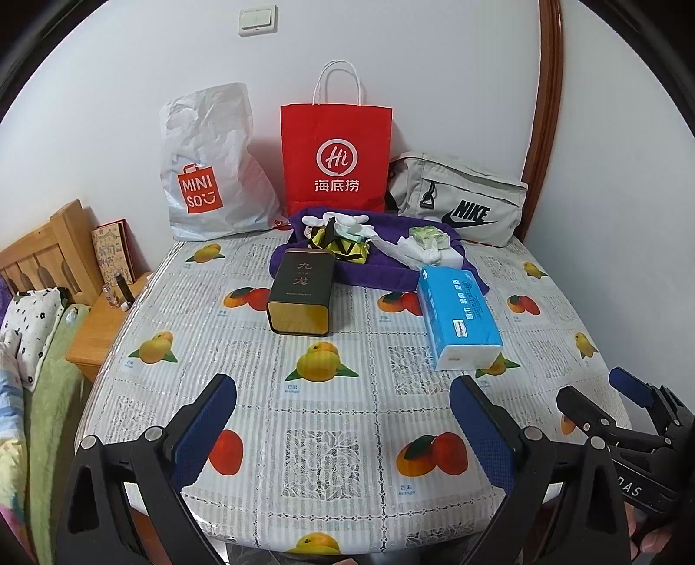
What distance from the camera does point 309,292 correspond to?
332mm

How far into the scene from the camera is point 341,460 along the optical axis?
240mm

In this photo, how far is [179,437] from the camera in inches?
2.49

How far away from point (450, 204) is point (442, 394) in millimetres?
421

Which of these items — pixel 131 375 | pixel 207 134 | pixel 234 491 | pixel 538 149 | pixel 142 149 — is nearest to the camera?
pixel 234 491

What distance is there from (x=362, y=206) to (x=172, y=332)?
18.42 inches

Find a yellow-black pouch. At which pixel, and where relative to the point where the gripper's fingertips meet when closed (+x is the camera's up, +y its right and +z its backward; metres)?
(343, 248), offset (0.133, 0.001, -0.351)

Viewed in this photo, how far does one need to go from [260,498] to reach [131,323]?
1.149 feet

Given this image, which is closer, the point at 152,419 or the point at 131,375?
the point at 152,419

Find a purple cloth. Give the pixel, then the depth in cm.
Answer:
(378,274), 42.4 cm

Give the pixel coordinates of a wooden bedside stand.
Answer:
(100, 330)

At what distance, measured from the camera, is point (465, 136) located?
0.57m

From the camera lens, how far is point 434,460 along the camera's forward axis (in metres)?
0.24

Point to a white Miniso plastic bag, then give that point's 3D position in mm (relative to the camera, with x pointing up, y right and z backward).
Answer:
(209,174), at (234, -246, -405)

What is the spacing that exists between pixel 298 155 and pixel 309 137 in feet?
0.15

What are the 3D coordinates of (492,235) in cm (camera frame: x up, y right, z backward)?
(16.3, 36.5, -56.5)

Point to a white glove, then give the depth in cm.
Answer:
(347, 224), 49.7 cm

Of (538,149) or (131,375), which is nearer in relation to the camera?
(131,375)

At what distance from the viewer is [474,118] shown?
534mm

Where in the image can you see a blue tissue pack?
(460, 317)

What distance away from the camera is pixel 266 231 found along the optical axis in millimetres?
562

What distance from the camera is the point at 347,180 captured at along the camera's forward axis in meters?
0.53

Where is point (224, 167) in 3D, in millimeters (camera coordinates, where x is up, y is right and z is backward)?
(243, -216, -406)
